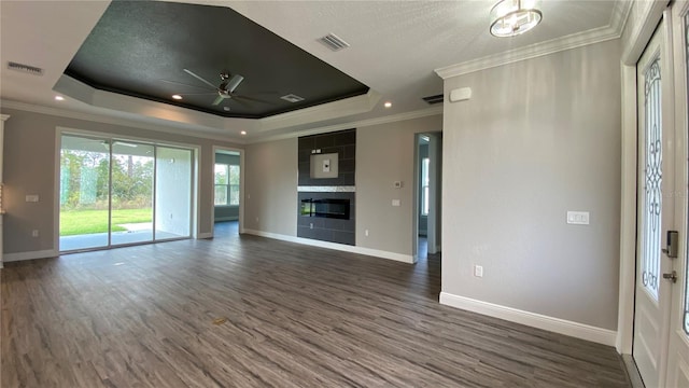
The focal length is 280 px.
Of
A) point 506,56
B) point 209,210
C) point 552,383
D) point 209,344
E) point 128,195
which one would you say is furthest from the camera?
point 209,210

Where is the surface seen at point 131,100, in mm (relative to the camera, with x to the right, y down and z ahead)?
(-4193, -1836, 5500)

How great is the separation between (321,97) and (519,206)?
13.2 feet

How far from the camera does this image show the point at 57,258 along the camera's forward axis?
530 cm

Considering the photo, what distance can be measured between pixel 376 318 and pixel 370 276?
4.88ft

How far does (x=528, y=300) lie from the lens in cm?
285

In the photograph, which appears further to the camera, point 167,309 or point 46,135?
point 46,135

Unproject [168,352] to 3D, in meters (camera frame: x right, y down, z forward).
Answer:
(-1.46, 1.31, 2.31)

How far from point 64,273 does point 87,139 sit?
9.84ft

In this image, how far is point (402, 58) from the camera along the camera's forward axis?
308 centimetres

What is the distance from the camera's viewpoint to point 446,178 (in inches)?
132

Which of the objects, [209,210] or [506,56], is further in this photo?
[209,210]

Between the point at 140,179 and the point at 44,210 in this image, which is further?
the point at 140,179

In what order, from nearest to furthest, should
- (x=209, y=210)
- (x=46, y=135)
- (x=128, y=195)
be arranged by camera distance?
1. (x=46, y=135)
2. (x=128, y=195)
3. (x=209, y=210)

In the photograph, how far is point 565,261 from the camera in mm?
2662

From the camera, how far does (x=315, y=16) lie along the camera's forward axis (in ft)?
7.57

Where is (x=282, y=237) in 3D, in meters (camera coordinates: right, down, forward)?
(-1.70, 1.20, 7.67)

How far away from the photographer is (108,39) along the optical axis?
3.39 m

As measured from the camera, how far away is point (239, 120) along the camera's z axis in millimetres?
7109

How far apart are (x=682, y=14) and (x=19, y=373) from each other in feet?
15.6

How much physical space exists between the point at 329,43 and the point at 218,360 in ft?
9.78

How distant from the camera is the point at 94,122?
19.1 feet

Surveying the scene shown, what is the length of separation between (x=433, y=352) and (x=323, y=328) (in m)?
1.05
